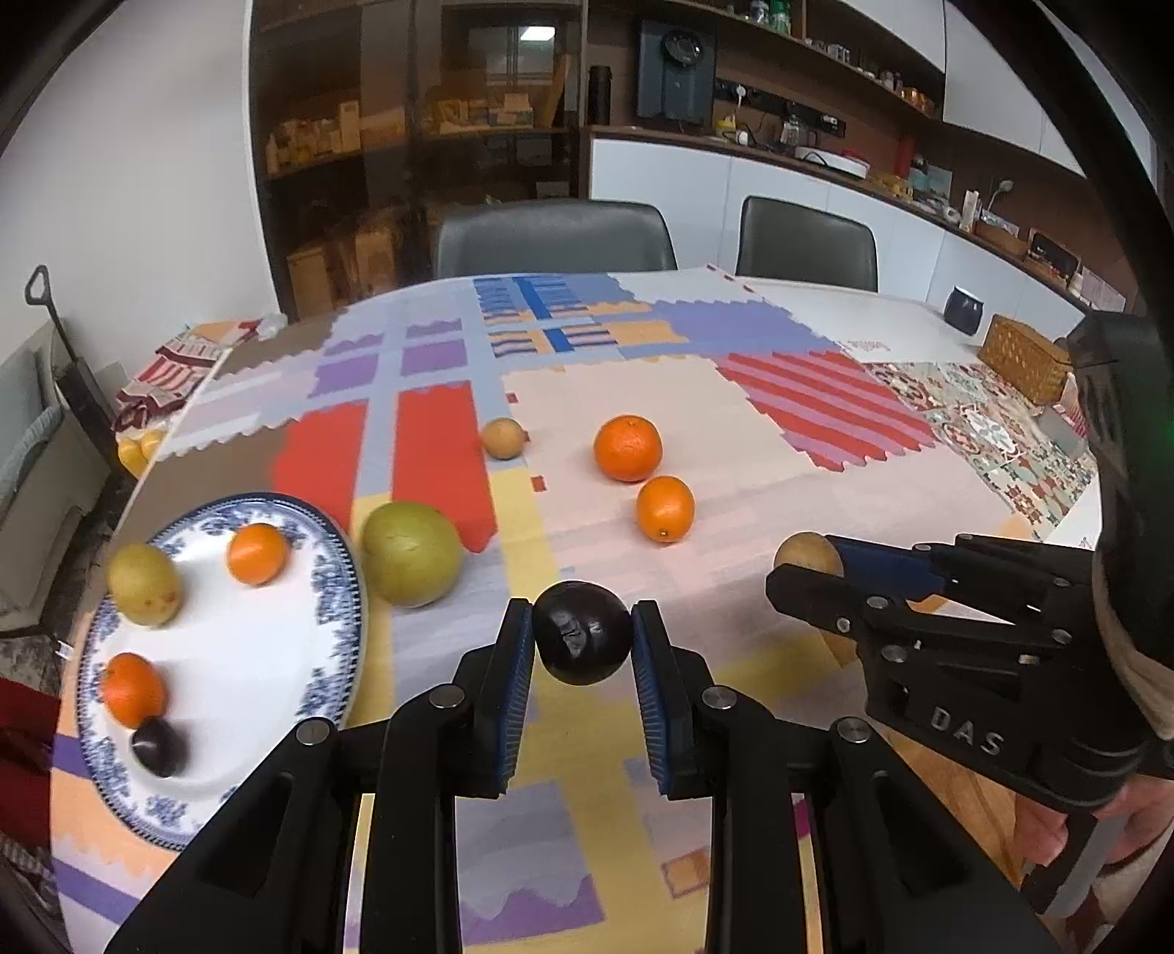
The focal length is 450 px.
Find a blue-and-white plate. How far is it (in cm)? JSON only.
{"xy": [294, 683], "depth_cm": 15.7}
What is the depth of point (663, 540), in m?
0.224
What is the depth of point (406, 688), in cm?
17.0
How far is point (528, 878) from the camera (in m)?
0.117
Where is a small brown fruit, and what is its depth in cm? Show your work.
Position in the image: (503, 439)
Opposite edges: (482, 446), (526, 431)
Span in pixels = sqrt((526 - 482)^2 + (446 - 431)^2) = 46 px
Real span: about 2.8 cm
Depth = focal length * real span / span in pixels = 450 * 2.8 / 46 = 27.4 cm
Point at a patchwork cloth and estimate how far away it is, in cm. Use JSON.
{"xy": [734, 412], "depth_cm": 32.8}
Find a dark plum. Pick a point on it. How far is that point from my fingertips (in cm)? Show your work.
Where the fingertips would meet: at (581, 616), depth: about 13.1 cm
Dark plum: at (582, 641), depth: about 10.8 cm
Ahead = object depth - fingertip depth = 10.8 - 13.1 = -2.3 cm
Right of the fingertips: about 0.0 cm
Down from the fingertips: about 0.0 cm
Total distance = sqrt(ahead^2 + right^2 + down^2) = sqrt((-2.3)^2 + 0.0^2 + 0.0^2) = 2.3 cm
